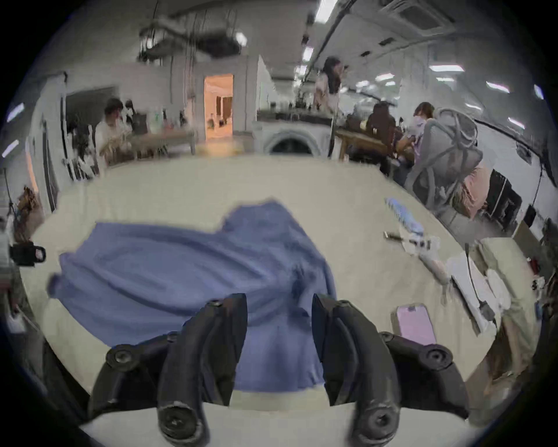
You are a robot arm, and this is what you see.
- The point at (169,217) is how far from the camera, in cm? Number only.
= 37.1
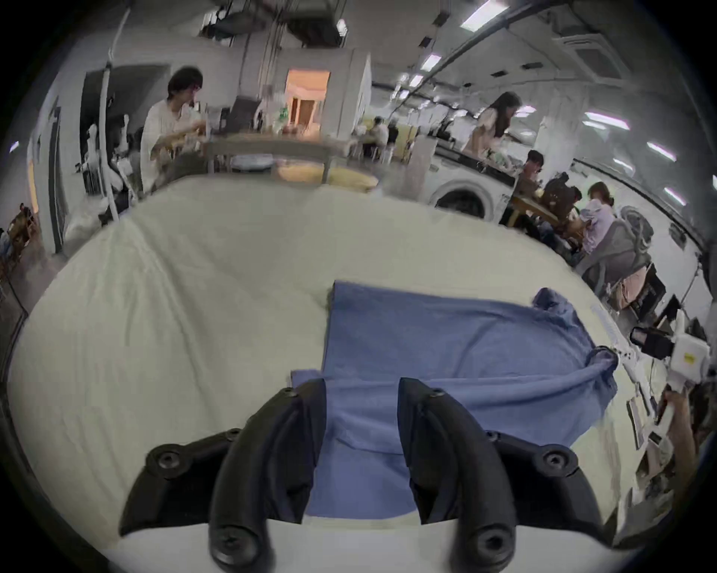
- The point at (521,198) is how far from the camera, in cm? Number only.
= 102.2
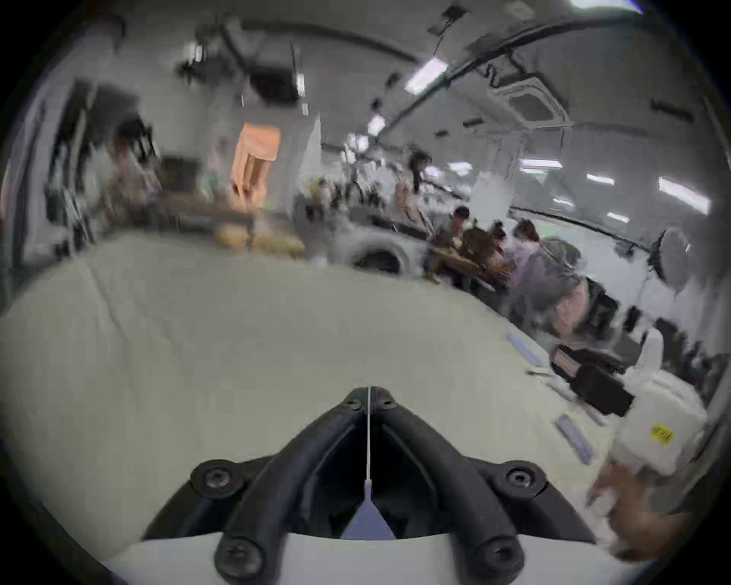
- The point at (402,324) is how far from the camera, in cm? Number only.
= 64.1
